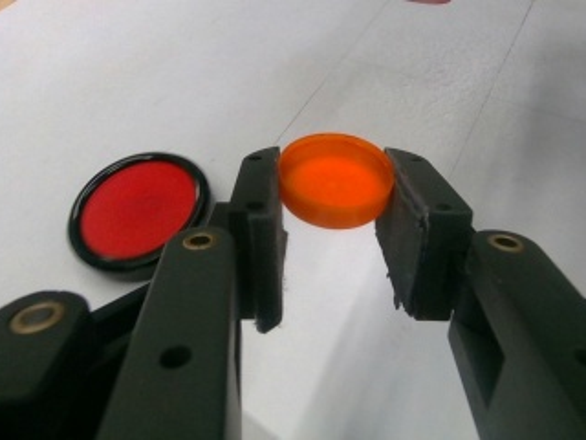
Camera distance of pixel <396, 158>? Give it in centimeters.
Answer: 9 cm.
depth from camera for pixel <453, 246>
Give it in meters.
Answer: 0.07 m.
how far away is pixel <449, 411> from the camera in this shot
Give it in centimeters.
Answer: 14 cm.
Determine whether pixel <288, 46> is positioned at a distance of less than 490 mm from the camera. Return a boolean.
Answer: True
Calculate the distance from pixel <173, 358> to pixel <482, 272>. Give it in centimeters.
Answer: 5 cm.
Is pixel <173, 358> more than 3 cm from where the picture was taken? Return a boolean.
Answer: True
